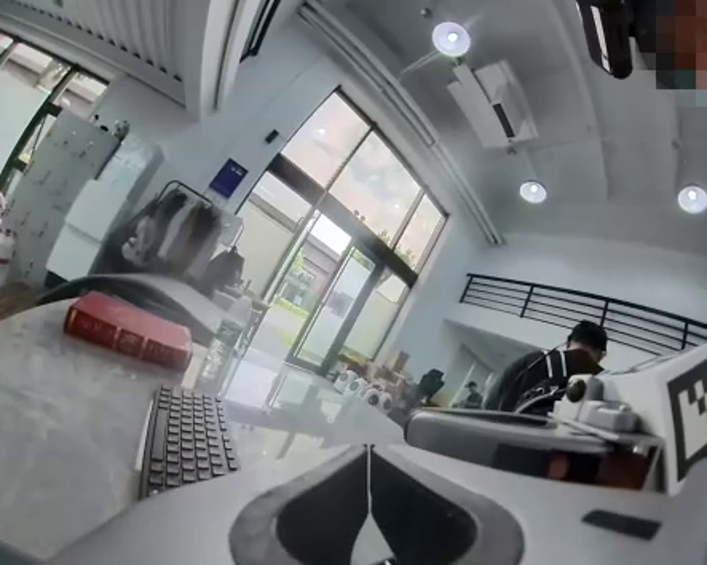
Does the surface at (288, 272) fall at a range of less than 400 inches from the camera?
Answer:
yes
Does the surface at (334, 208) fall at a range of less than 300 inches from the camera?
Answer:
yes
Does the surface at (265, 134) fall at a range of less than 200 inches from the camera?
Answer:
yes
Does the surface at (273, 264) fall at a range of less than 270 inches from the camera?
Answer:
yes
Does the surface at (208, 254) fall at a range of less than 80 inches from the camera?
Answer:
no
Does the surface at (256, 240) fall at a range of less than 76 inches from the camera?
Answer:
no
